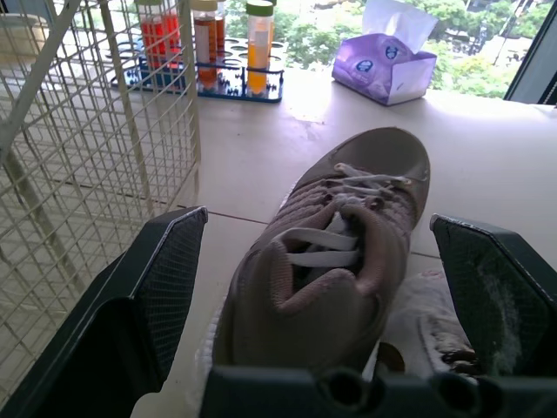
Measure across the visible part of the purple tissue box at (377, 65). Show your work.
Actual span ≈ 15.1 cm
Opposite edges: (339, 49), (426, 87)
Span in pixels = √((426 − 339)² + (87 − 49)²) = 95 px
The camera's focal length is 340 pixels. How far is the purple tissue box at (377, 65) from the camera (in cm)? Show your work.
Depth = focal length × actual span / span in pixels = 340 × 15.1 / 95 = 54.0 cm
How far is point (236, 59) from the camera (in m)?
0.50
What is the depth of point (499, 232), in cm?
7.5
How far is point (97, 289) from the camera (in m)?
0.06
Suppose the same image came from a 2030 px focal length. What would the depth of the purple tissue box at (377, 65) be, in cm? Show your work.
Depth = focal length × actual span / span in pixels = 2030 × 15.1 / 95 = 322.7 cm
